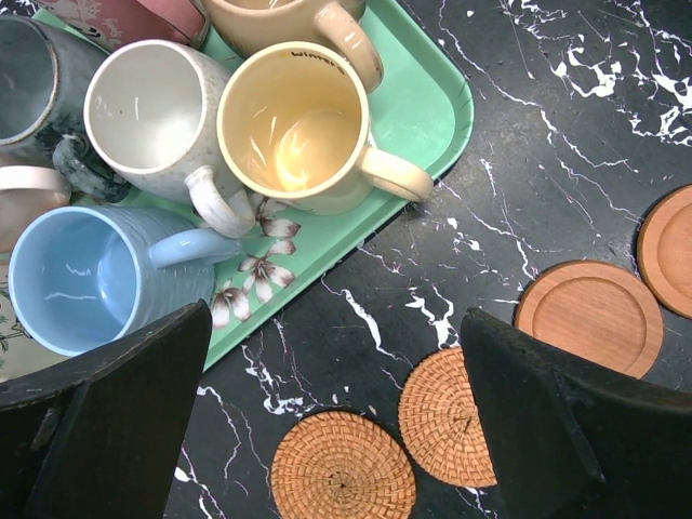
Looking from the camera, should the label 'the tan mug at pixel column 294, row 110 is on the right of the grey mug at pixel column 49, row 65' be rejected? No.
If someone pokes the left side of the tan mug at pixel column 294, row 110 from the camera's perspective, does it slide farther or closer with respect to the white mug at pixel column 155, row 92? Farther.
If the image gets a direction arrow showing which way the gripper must move to reach the grey mug at pixel column 49, row 65, does it point left or right? Left.
Hit the white mug at pixel column 155, row 92 from its right side, as seen in the image: would it move toward the picture's middle? No.
